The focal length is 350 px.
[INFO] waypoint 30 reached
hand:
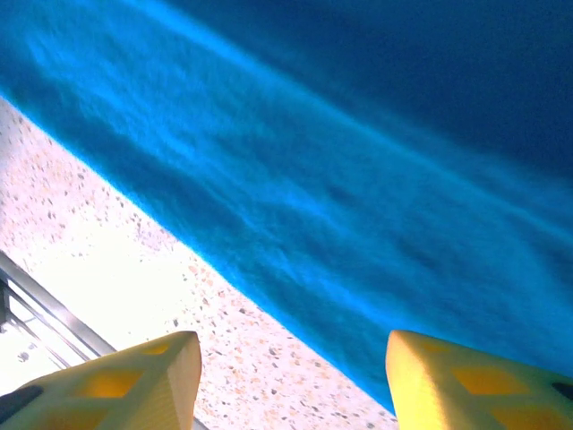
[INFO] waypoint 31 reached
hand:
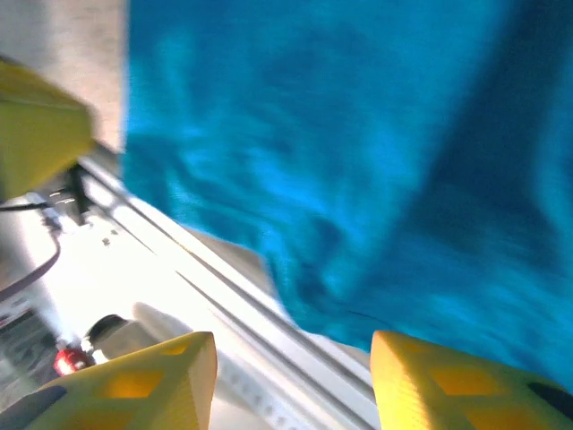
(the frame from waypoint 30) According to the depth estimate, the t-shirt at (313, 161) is 11 cm from the camera.
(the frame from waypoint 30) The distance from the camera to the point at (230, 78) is 12 cm.
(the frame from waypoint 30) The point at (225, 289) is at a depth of 16 cm.
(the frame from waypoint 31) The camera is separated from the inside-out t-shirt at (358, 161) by 11 cm.
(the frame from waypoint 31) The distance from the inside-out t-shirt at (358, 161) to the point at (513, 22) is 5 cm.
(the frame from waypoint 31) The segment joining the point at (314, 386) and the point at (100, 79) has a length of 21 cm.
